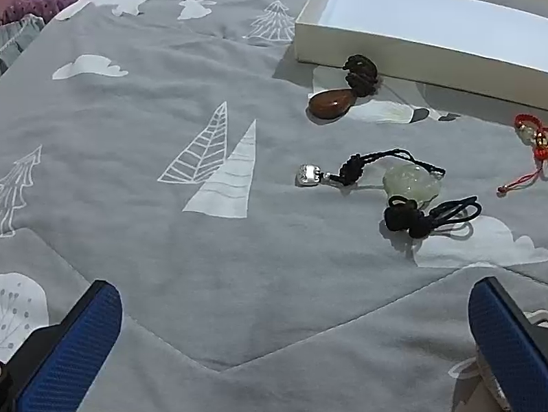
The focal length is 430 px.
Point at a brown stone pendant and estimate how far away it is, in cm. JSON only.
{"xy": [332, 104], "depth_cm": 28.6}
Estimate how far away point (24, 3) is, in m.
1.185
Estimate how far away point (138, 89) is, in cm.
31.3
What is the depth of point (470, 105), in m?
0.298
